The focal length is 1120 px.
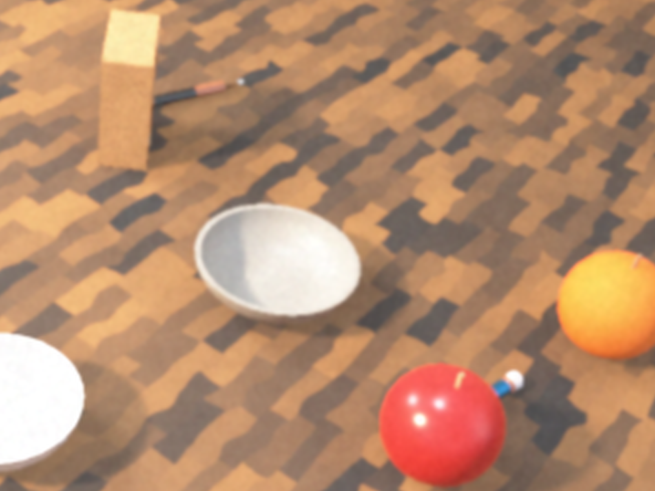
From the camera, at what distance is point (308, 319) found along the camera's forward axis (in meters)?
0.689

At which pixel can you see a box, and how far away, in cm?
(127, 89), 76.4 cm

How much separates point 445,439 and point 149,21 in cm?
38.0

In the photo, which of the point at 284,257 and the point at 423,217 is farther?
the point at 423,217

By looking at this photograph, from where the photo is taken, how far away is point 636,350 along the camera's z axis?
2.339 feet

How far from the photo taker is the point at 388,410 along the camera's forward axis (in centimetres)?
61.3

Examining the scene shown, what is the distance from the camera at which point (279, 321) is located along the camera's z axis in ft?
2.245

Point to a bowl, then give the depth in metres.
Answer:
(277, 264), 0.748 metres

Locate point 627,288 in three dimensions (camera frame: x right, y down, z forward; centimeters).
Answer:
(18.2, 2.7, 70.1)

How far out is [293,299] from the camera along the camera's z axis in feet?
2.377

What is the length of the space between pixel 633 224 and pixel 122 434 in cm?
43.7

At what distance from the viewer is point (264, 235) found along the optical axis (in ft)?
2.482

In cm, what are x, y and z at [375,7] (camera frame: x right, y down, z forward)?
(4.2, -21.5, 105.2)

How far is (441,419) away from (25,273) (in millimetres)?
286

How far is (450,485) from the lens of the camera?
61.1 cm

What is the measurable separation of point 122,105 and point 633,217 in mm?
389

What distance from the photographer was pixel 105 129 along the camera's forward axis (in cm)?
78.3

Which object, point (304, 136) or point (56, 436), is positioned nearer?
point (56, 436)
